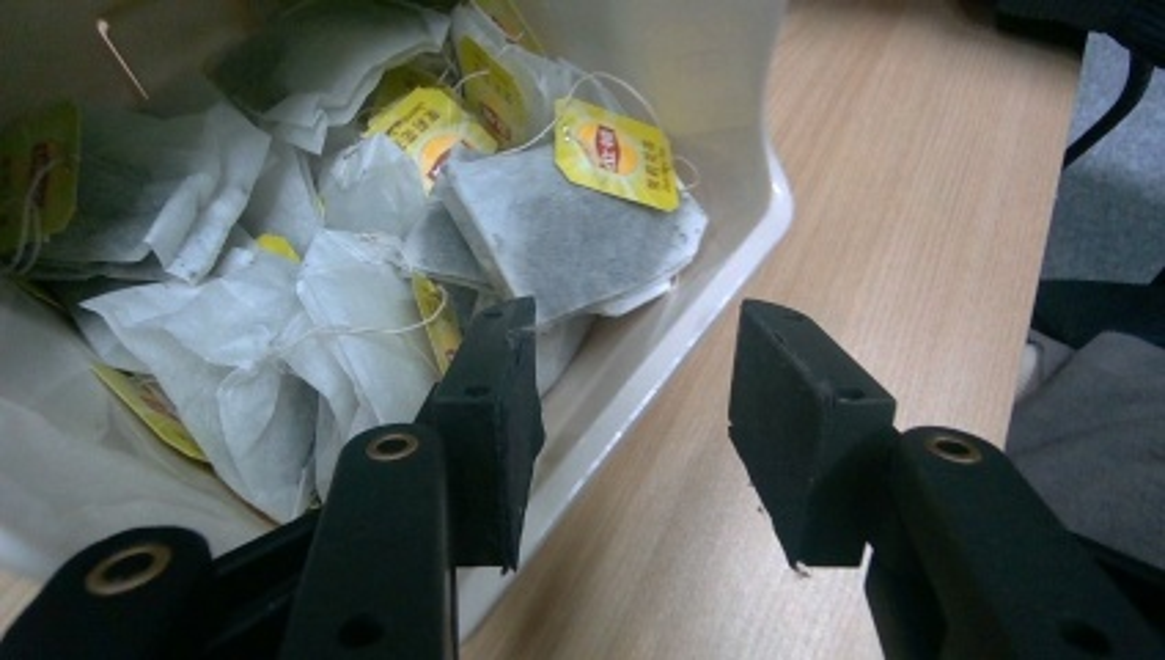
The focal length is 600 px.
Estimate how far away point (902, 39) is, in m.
0.266
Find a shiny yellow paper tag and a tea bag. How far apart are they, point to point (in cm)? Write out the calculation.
Shiny yellow paper tag: pixel (614, 149), depth ≈ 14.8 cm
Tea bag: pixel (572, 246), depth ≈ 13.0 cm
Gap across the image ≈ 2.8 cm
Depth gap = 14.8 − 13.0 = 1.8 cm
Distance = √(gap across the image² + depth gap²) = √(2.8² + 1.8²) = 3.3 cm
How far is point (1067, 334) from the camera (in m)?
0.331
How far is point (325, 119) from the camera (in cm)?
13.2
